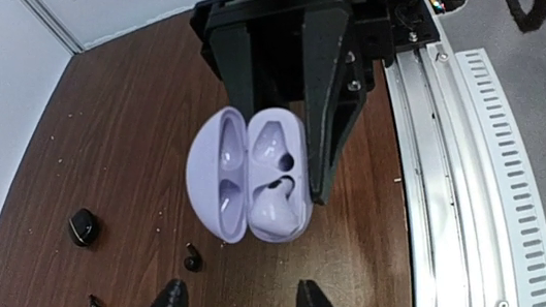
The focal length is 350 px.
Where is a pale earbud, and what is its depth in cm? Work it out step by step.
Position in the image: (271, 214)
Endpoints: (250, 211), (289, 206)
Span in the image = √((289 − 250)² + (211 − 206)²) = 39 px
True span ≈ 1.3 cm
Depth = focal length × true span ÷ span in the image = 350 × 1.3 ÷ 39 = 11.7 cm
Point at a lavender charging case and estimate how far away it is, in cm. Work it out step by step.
Position in the image: (236, 159)
Endpoints: (186, 175), (307, 175)
Span in the image = 307 − 186 = 121 px
True span ≈ 4.2 cm
Depth = focal length × true span ÷ span in the image = 350 × 4.2 ÷ 121 = 12.1 cm
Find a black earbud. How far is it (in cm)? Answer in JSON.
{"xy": [193, 263], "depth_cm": 33.7}
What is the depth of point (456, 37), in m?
0.361
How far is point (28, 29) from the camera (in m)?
0.739
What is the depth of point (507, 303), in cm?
19.2
